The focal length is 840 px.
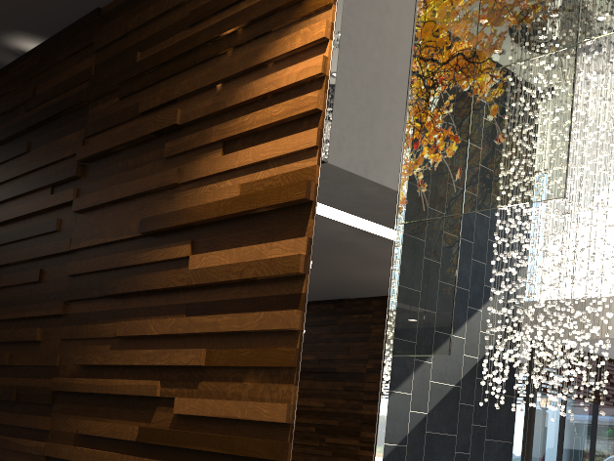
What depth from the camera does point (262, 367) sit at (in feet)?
7.09

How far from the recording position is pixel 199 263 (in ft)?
8.08

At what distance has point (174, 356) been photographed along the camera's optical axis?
243 cm

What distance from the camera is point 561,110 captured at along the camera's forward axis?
3.19 metres

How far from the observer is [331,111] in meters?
2.24

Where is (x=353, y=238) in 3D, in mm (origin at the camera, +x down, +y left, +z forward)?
(25, -123, 2250)

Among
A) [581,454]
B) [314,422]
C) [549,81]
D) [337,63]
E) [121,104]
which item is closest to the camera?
[314,422]

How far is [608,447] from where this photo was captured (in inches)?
457

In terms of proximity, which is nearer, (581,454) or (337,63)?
(337,63)

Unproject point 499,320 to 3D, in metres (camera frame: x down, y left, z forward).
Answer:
(0.99, -2.12, 9.26)

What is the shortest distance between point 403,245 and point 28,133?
164 centimetres

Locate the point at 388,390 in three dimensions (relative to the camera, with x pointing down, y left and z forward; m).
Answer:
(1.65, -0.85, 8.64)

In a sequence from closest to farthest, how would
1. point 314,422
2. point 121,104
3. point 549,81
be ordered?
point 314,422 < point 121,104 < point 549,81

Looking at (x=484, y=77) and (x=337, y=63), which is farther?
(x=484, y=77)

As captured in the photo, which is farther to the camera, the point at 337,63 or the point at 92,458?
the point at 92,458

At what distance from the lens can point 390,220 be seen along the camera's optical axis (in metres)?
2.36

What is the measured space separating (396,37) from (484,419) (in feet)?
26.2

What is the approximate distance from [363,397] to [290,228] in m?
0.49

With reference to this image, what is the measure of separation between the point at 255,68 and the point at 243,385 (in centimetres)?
90

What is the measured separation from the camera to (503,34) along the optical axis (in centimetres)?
348

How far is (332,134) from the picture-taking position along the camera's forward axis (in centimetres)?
224

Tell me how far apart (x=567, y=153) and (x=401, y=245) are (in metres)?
0.79

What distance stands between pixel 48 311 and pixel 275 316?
132cm
